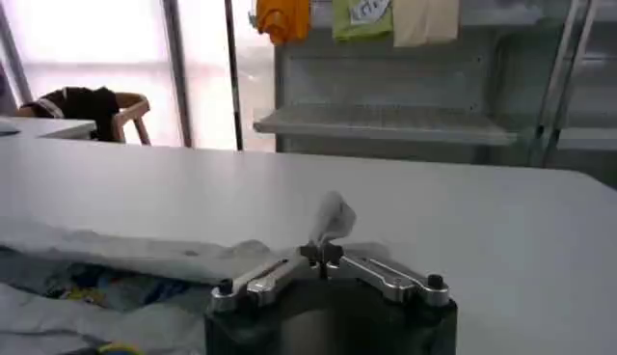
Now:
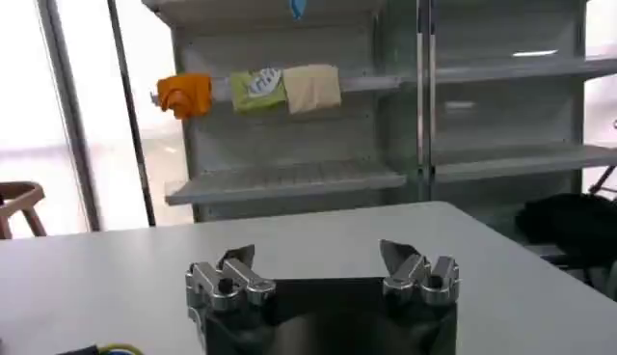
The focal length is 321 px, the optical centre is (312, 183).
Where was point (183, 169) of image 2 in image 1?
[271, 97]
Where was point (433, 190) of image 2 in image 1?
[552, 155]
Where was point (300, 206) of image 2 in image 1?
[383, 152]
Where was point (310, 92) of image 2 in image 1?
[422, 22]
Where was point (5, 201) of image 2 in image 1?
[120, 109]
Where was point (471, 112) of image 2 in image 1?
out of view
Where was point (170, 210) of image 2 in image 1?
[255, 136]
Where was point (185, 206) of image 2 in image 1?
[270, 135]
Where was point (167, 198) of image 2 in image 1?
[254, 124]
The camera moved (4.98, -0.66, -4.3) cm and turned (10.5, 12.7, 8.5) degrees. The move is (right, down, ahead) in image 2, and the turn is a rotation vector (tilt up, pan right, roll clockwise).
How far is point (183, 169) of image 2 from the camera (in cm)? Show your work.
Same point in image 1: (271, 97)
Lens distortion: small
Without the rotation = (271, 97) rotated by (-10.5, -12.7, -8.5) degrees = (189, 167)
Shift in x = 189 − 183 = 6 px, too small to triangulate
Depth by eye ≈ 172.4 cm
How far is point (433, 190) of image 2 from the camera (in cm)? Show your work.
Same point in image 1: (552, 155)
Lens distortion: small
Without the rotation = (552, 155) rotated by (-10.5, -12.7, -8.5) degrees = (453, 188)
Shift in x = 453 − 433 = 20 px
Pixels from centre = 453 − 312 = 141 px
Depth = (focal length × move right − pixels from centre × move ahead) ÷ shift = (321 × 4.98 − 141 × (-4.3)) ÷ 20 = (1598.58 − (-606.3)) ÷ 20 = 2204.88 ÷ 20 = 110.2 cm
